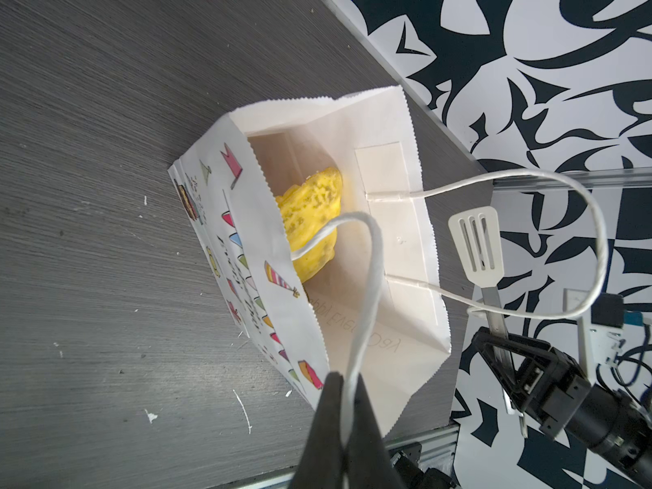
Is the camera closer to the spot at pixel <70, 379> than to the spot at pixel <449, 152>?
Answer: Yes
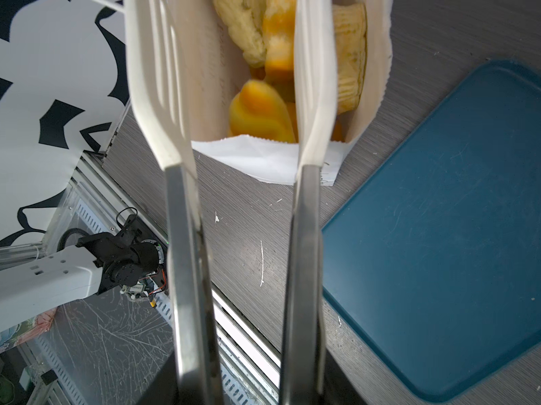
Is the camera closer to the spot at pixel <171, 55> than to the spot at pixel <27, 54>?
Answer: Yes
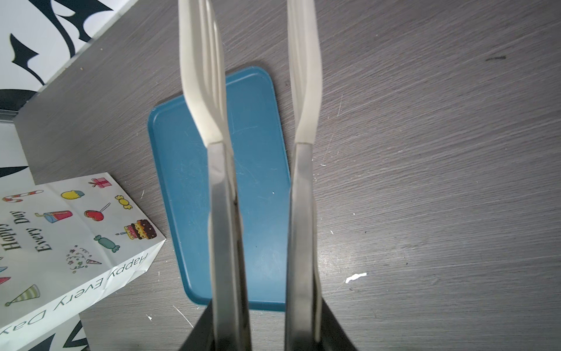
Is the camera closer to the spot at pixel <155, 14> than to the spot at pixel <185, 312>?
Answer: Yes
